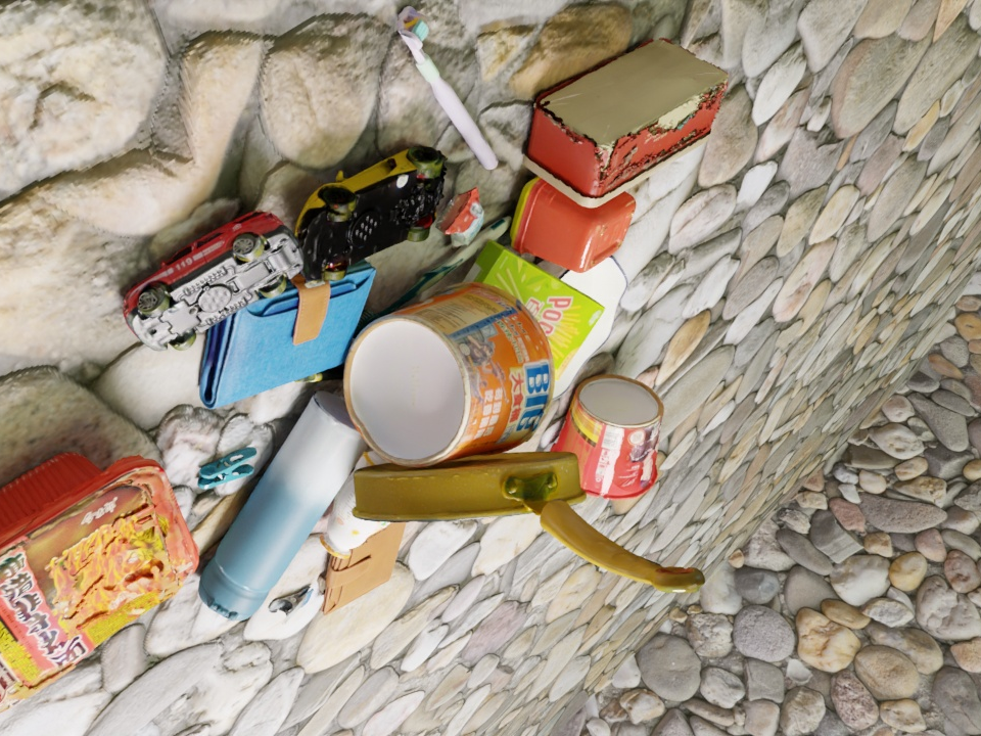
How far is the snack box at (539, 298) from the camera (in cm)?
86.1
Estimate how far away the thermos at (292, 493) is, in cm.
81.7
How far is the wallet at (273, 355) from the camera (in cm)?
69.7
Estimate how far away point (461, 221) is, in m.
0.74
